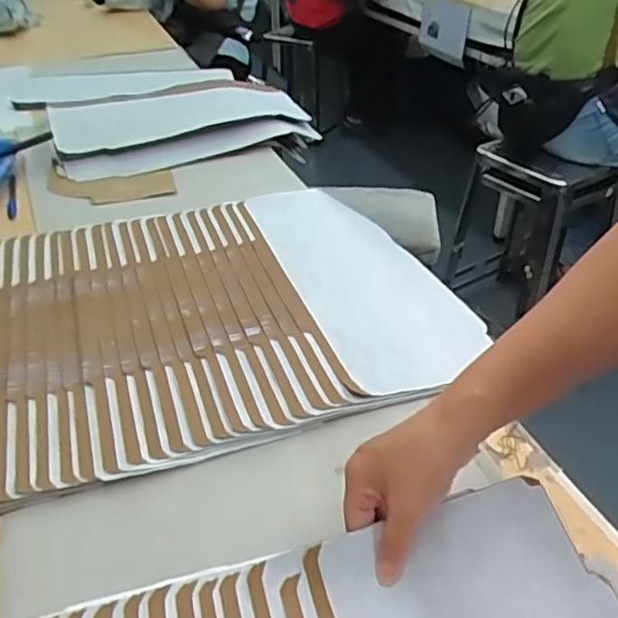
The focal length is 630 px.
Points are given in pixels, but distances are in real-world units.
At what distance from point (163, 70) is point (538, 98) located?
82.9cm

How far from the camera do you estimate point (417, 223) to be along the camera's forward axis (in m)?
1.160

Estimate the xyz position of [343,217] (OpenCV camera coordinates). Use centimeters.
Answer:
(4.5, -11.9, 82.6)

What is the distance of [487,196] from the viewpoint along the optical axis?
184.6 centimetres

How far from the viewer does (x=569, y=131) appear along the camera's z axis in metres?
1.422

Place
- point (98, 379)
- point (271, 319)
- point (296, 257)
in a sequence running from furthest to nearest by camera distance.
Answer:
point (296, 257) > point (271, 319) > point (98, 379)

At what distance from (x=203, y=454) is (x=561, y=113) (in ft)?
4.067

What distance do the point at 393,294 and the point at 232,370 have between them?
21.1 cm

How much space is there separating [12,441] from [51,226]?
431 millimetres

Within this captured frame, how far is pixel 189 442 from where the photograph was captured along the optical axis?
0.519m

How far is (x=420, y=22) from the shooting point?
2.280 meters

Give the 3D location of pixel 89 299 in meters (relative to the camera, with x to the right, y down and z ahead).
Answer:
(-0.233, -0.010, 0.675)

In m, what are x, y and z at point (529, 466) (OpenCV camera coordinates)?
(0.176, 0.125, 0.504)

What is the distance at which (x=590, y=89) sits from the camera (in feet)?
4.558

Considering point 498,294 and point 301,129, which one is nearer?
point 301,129

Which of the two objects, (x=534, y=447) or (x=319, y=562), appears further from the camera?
(x=534, y=447)

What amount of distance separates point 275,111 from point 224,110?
82 millimetres

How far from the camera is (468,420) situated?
0.389m

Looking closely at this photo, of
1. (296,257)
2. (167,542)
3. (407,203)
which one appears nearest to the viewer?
(167,542)

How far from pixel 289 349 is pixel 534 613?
310mm

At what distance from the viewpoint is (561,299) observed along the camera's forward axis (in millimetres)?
393

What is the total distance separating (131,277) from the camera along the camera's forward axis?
2.363 feet

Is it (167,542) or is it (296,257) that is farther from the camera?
(296,257)
